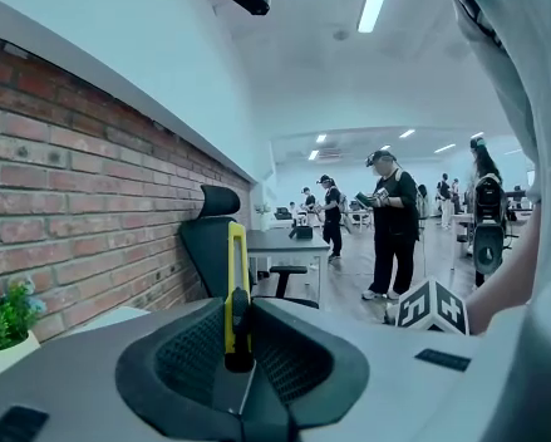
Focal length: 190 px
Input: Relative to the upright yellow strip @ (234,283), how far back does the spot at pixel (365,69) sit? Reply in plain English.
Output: Around 2439 millimeters, I think.
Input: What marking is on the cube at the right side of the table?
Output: Black and white marker patterns
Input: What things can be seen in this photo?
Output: A brick wall, an office chair, tables, a plant, several people, a marker cube, and a yellow and black tool in a dark gripper.
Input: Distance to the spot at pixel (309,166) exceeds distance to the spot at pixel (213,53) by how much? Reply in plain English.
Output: 3931 millimeters more distance.
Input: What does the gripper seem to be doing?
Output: Holding or picking up a tool
